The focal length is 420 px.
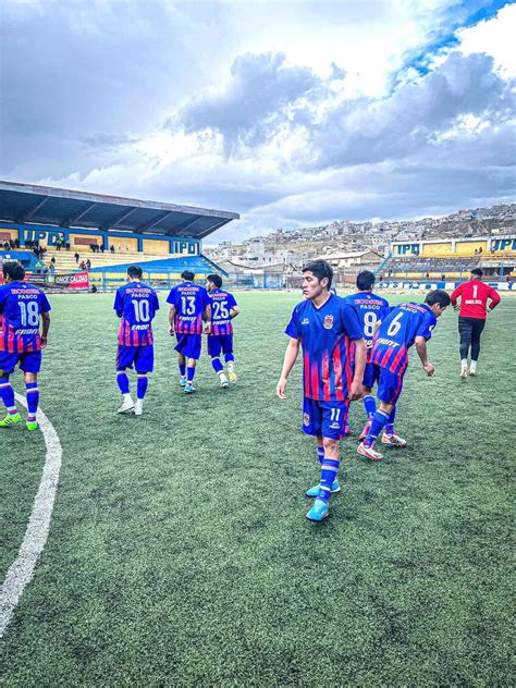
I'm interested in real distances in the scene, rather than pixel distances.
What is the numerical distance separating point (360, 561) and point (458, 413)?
3983 millimetres

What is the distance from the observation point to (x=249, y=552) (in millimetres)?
2936

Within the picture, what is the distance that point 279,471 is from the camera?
4188 mm

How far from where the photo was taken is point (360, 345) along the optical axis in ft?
11.1

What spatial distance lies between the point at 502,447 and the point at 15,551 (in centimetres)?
485

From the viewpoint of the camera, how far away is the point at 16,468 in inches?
165

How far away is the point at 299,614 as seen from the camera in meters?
2.38

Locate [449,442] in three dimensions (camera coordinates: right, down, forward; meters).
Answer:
(2.26, 1.16, 4.99)

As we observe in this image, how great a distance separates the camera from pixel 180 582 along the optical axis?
8.64 ft

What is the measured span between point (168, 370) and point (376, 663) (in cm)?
736

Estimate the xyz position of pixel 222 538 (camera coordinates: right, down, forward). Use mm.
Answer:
(-259, 1425, 3096)

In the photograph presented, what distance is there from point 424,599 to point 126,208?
53640mm

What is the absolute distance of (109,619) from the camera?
7.69ft

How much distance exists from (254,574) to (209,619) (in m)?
0.46

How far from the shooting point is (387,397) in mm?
4547

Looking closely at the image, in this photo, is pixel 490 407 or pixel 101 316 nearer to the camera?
pixel 490 407

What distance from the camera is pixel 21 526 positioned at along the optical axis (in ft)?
10.5

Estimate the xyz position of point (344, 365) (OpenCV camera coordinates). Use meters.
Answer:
(0.69, 0.17, 3.39)

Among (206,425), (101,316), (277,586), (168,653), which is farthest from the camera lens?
(101,316)

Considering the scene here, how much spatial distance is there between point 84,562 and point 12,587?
1.38 feet

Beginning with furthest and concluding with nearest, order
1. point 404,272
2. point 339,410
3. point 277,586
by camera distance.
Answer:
point 404,272 → point 339,410 → point 277,586

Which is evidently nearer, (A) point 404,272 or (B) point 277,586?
(B) point 277,586
